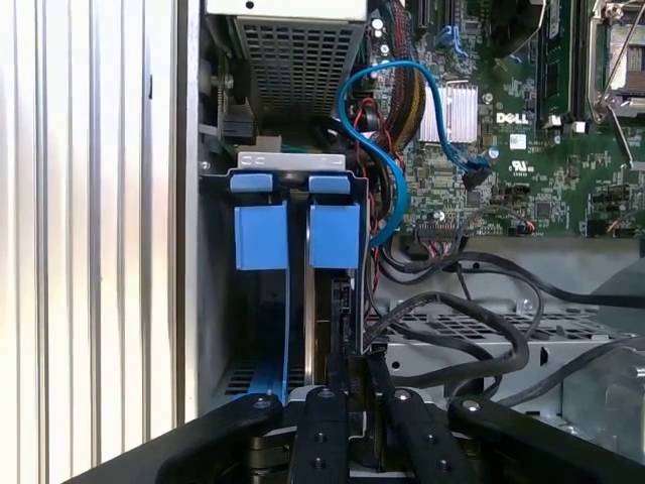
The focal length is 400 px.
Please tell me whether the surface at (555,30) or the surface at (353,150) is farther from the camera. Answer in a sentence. The more distant is the surface at (555,30).
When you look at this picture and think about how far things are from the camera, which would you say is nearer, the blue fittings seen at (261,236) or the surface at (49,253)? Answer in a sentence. The nearer one is the blue fittings seen at (261,236).
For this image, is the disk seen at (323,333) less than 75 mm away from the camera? no
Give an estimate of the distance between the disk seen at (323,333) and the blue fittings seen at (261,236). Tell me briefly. About 49 mm apart.
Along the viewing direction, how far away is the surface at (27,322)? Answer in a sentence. It's about 296 mm away.
